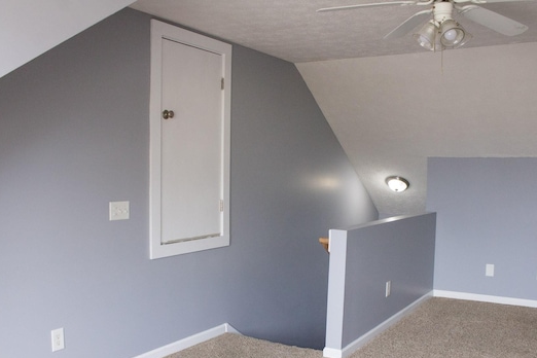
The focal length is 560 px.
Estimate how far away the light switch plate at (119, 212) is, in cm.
317.6
